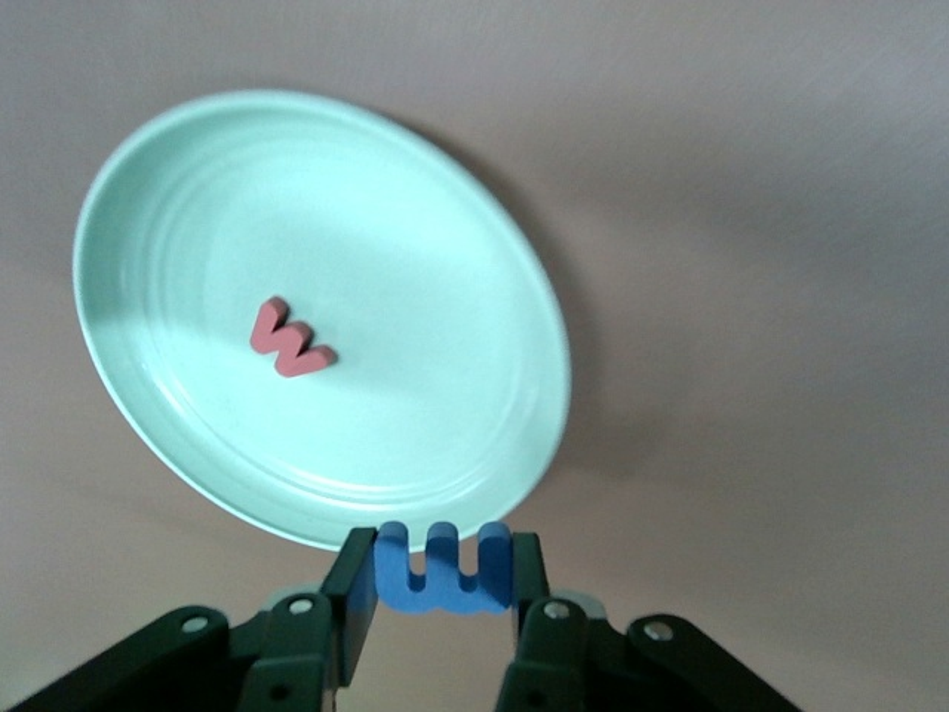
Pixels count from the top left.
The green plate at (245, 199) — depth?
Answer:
It's 21.8 cm away.
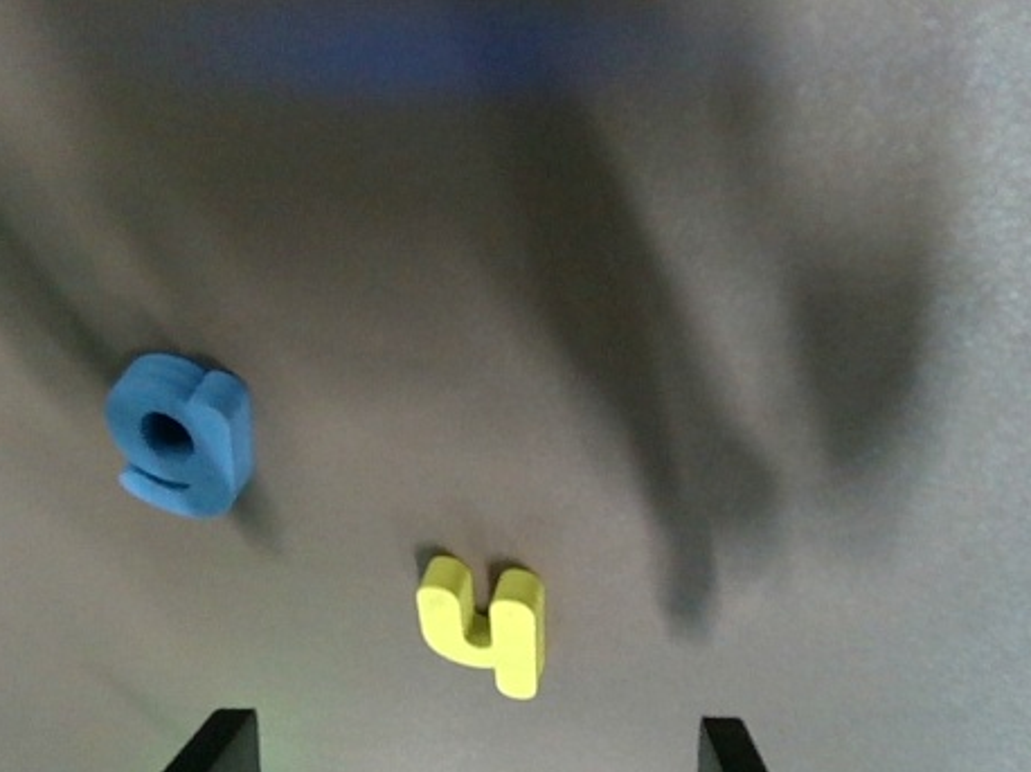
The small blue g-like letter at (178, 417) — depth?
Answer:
It's 14.4 cm away.
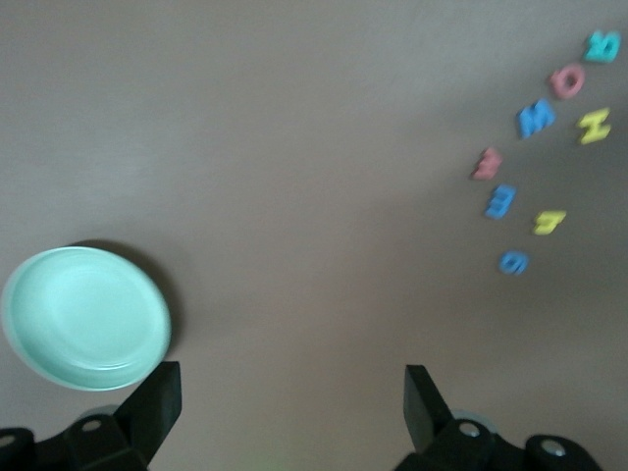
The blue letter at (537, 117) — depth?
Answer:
It's 45.1 cm away.
